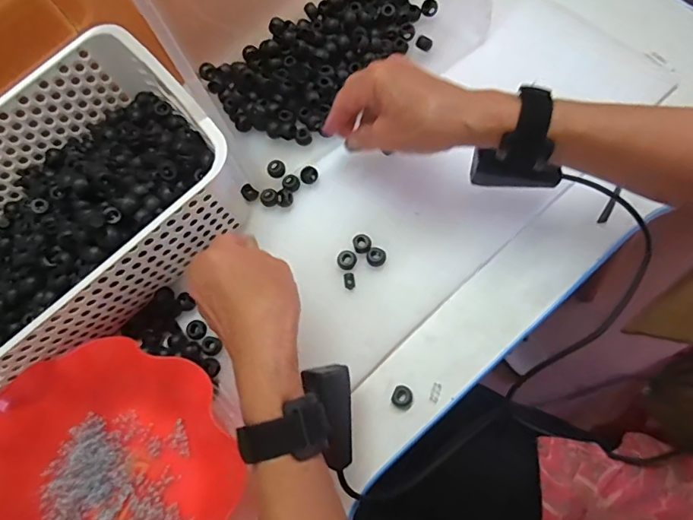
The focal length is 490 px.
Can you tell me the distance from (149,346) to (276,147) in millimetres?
229

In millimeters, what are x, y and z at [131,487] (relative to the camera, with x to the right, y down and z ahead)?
(-181, 192, 411)

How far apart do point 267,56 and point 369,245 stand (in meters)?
0.237

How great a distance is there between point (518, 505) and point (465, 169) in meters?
0.332

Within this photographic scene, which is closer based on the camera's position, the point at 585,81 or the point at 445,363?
the point at 445,363

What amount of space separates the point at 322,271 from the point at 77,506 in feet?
0.929

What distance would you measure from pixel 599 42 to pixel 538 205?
20.0 cm

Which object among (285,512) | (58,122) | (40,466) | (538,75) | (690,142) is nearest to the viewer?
(285,512)

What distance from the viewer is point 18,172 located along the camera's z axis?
1.574 feet

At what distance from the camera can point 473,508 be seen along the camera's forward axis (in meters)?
0.481

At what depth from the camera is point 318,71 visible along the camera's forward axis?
500 mm

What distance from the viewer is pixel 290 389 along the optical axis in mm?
305

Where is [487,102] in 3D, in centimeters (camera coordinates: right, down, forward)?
(10.1, -11.3, 35.0)

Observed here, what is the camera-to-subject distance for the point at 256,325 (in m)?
0.315

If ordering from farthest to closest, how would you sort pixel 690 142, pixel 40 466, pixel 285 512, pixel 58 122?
pixel 58 122 > pixel 40 466 > pixel 690 142 > pixel 285 512

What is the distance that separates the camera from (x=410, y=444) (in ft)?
1.320

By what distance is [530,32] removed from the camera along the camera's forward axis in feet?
1.675

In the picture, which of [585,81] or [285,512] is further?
[585,81]

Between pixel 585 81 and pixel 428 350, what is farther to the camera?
pixel 585 81

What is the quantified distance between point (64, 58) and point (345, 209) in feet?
0.947

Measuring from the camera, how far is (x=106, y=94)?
0.485m

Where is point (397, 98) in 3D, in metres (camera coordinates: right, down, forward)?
(0.038, -0.120, 0.362)

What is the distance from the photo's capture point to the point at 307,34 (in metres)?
0.508
